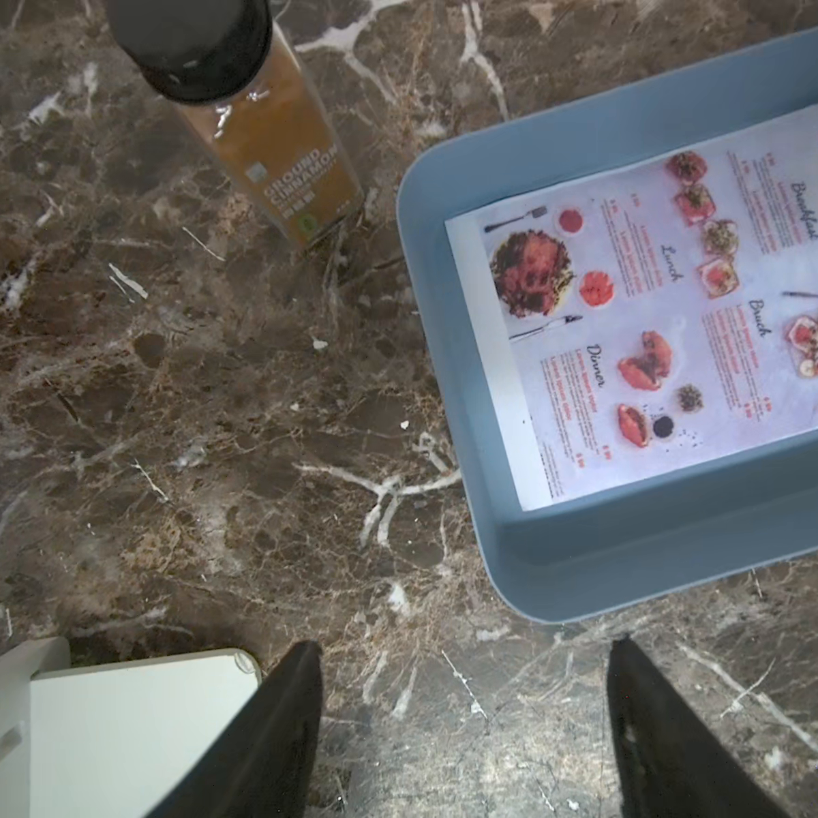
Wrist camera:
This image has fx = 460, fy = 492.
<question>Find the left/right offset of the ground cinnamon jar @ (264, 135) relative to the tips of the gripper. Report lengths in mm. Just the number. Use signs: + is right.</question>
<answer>-67</answer>
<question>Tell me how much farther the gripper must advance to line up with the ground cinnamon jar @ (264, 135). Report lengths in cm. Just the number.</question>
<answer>11.7</answer>
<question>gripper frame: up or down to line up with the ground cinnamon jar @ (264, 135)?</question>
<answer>up</answer>
